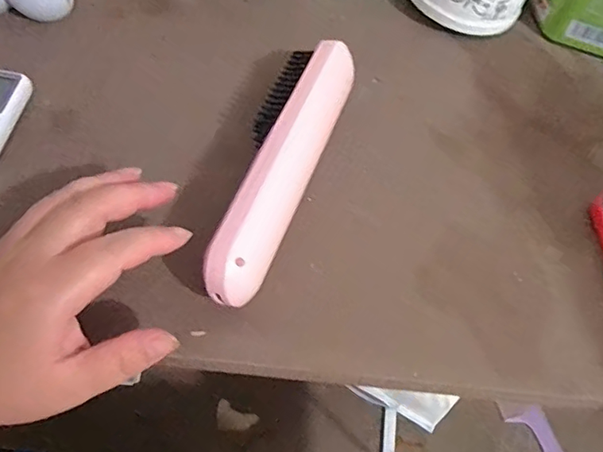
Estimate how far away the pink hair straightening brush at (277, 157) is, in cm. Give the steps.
Edge pixels: (337, 40), (216, 303)
Real size across the line of sight ≈ 16.8 cm
Size in pixels = √((337 - 216)² + (303 - 40)²) = 289 px
Focal length ≈ 520 px
Distance from the camera = focal length · real size / size in pixels = 520 · 16.8 / 289 = 30.2 cm
